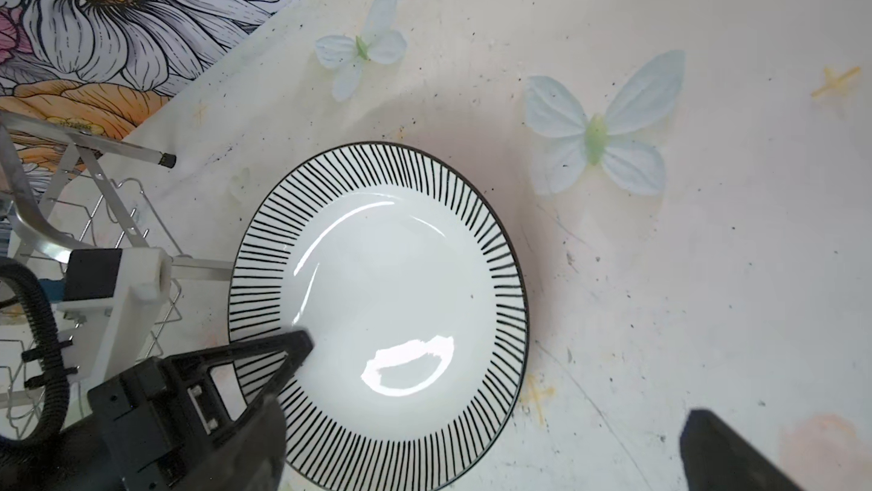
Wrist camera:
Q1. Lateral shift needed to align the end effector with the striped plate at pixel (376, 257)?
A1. left by 8.3 cm

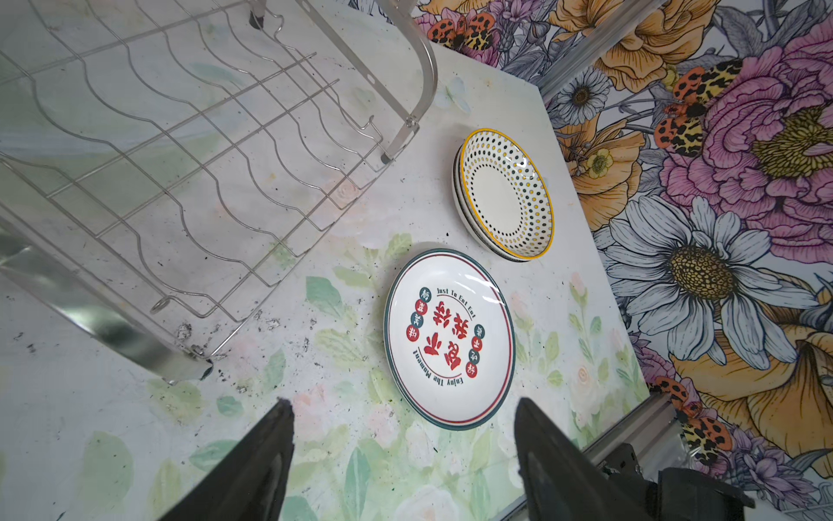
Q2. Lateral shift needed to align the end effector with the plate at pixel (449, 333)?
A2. right by 5.3 cm

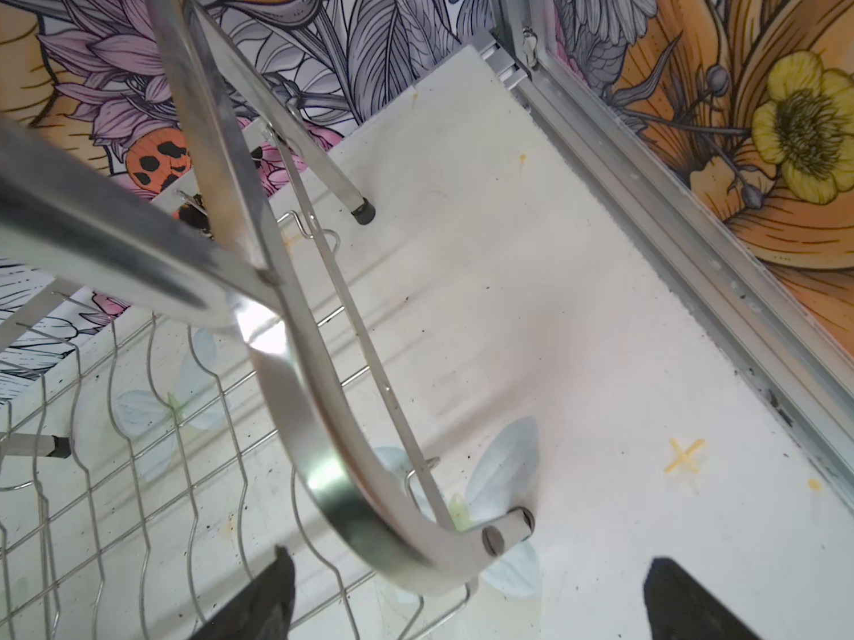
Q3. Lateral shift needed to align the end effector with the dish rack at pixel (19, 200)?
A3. left by 6.3 cm

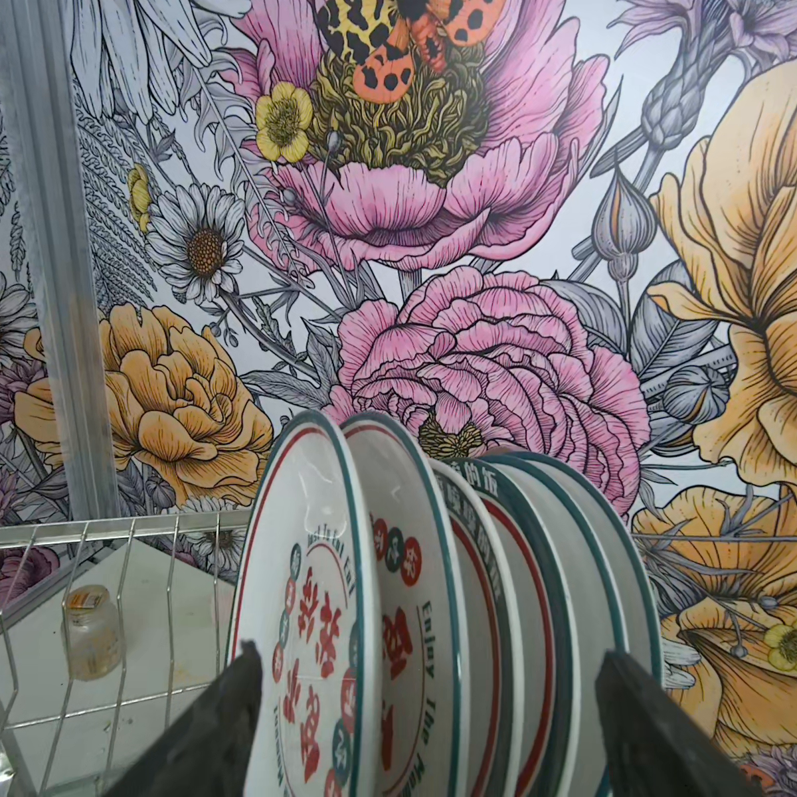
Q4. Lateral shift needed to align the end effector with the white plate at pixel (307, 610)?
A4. left by 5.3 cm

